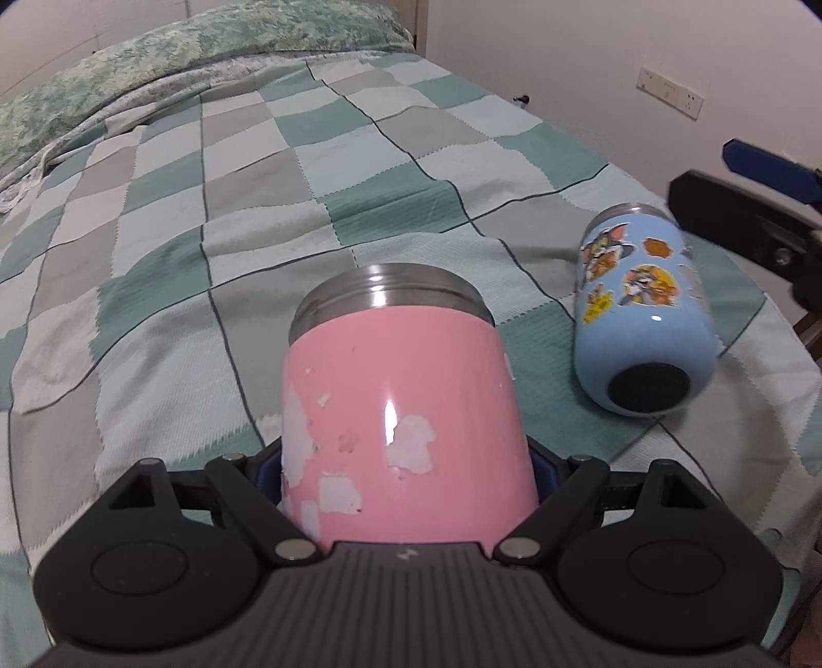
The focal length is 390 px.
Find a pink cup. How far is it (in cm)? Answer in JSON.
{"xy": [396, 406], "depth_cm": 8.9}
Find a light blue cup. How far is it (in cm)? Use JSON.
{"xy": [642, 318], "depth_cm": 15.0}
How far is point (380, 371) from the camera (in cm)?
9.4
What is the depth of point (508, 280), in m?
0.25
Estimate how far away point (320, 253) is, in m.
0.26
